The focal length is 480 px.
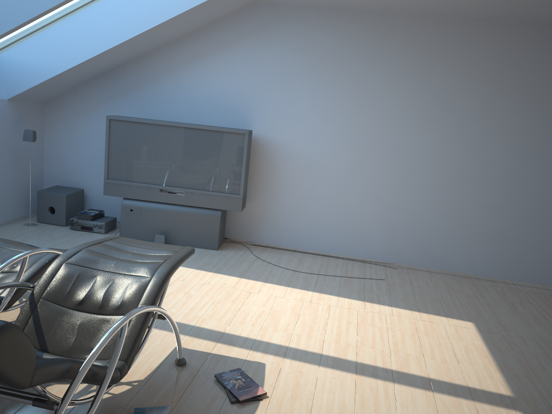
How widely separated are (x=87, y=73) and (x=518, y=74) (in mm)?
4989

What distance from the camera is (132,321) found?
2.54 m

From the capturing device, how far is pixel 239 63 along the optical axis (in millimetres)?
5752

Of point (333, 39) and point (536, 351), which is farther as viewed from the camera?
point (333, 39)

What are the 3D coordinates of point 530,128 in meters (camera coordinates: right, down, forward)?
(2.82, -0.87, 5.29)

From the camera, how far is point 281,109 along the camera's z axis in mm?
5751

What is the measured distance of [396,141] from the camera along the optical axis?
18.3 feet

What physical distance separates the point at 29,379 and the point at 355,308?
10.5ft

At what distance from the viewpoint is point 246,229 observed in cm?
609

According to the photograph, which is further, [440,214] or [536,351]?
[440,214]

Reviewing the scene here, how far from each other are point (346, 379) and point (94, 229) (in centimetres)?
393

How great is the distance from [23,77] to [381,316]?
4.76 metres

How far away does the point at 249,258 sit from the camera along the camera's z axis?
553 cm

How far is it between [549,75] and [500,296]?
2447mm

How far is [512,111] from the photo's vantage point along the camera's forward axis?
17.4ft

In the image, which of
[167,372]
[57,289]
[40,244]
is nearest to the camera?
[57,289]

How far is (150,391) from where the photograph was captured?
280cm

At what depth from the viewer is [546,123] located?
17.3 ft

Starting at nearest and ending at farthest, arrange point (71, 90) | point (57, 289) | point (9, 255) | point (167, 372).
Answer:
point (57, 289) < point (167, 372) < point (9, 255) < point (71, 90)

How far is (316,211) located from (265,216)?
0.64 meters

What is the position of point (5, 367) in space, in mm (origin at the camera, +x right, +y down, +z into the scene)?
(-835, 497, 1476)

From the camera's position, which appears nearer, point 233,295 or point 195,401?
point 195,401

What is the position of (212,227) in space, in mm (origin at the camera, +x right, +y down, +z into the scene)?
(-757, 246, 5667)
